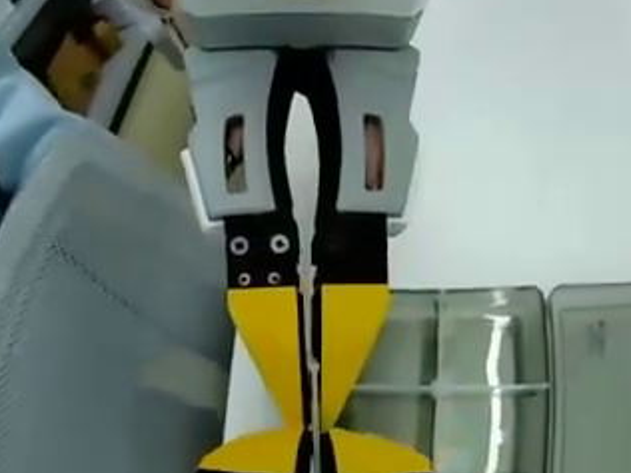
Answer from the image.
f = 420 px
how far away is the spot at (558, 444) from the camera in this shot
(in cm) Estimated at 17.7 centimeters.
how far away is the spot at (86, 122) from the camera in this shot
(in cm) Estimated at 23.7 centimeters.
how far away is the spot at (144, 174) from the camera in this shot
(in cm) Estimated at 26.2 centimeters.
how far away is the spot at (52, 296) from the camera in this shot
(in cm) Estimated at 21.9 centimeters.
